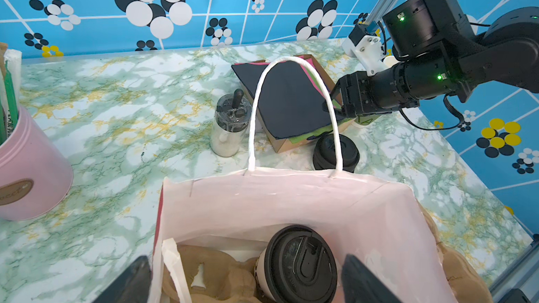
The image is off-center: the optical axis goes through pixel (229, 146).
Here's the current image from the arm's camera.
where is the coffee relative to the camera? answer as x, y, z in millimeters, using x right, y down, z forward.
(63, 143, 259)
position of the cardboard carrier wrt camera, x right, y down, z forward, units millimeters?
(-49, 200, 340)
